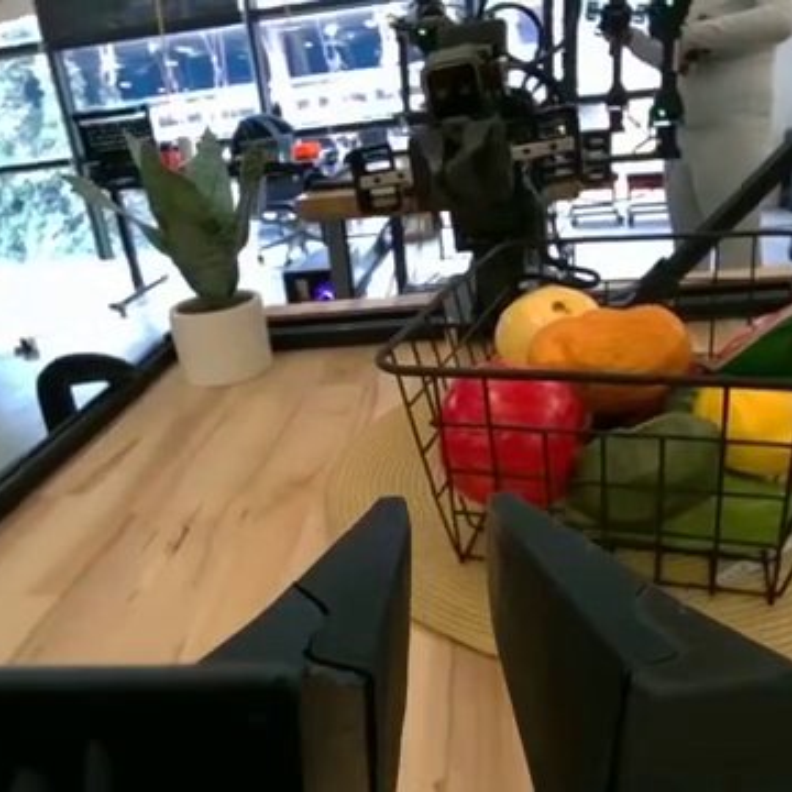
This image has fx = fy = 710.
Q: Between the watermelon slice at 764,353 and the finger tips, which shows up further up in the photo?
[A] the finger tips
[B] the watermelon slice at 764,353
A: B
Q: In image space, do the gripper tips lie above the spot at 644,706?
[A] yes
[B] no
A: A
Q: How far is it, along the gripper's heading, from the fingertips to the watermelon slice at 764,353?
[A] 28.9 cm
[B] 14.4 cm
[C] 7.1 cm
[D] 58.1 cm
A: A
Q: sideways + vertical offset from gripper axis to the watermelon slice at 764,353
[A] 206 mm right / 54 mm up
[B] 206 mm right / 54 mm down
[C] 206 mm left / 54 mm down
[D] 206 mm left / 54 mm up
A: B
